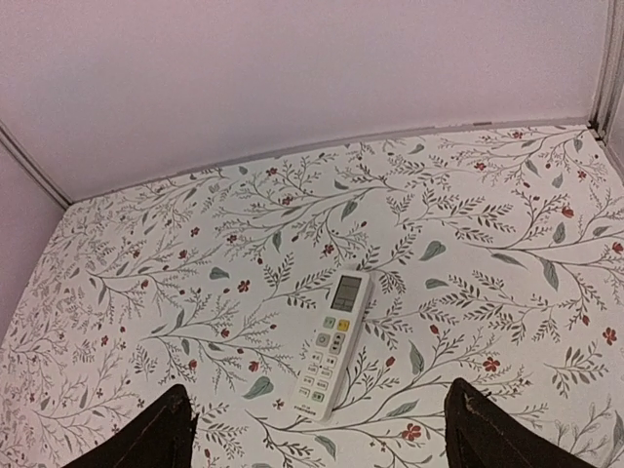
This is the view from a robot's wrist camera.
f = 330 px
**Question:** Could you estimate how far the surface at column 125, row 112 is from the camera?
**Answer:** About 0.505 m.

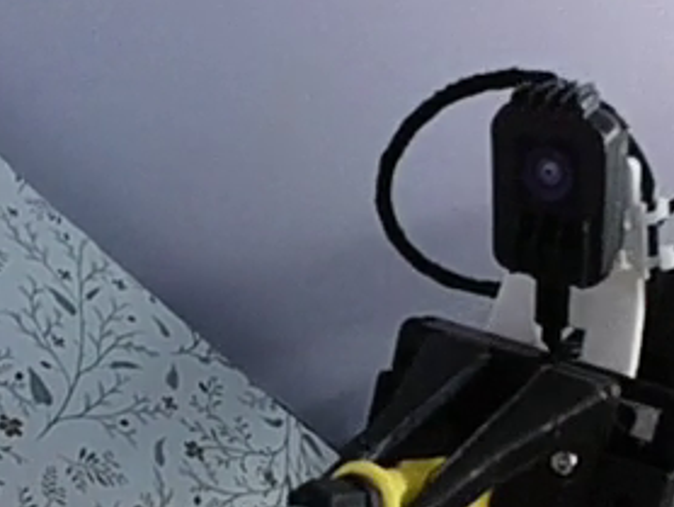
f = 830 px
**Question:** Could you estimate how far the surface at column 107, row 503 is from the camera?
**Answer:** About 0.504 m.

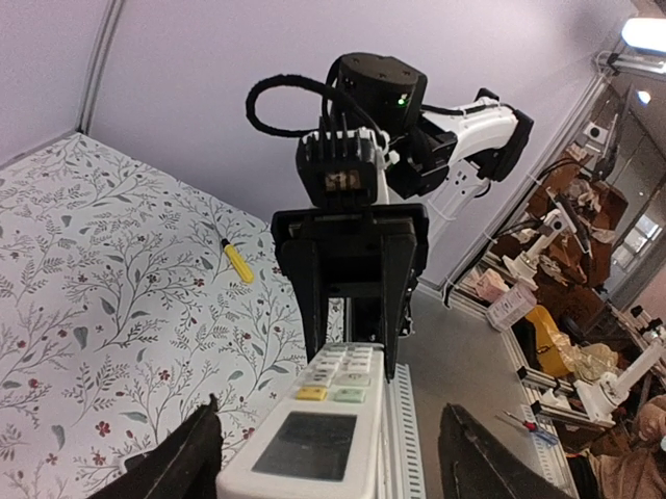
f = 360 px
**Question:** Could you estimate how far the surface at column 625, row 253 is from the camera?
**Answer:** About 3.617 m.

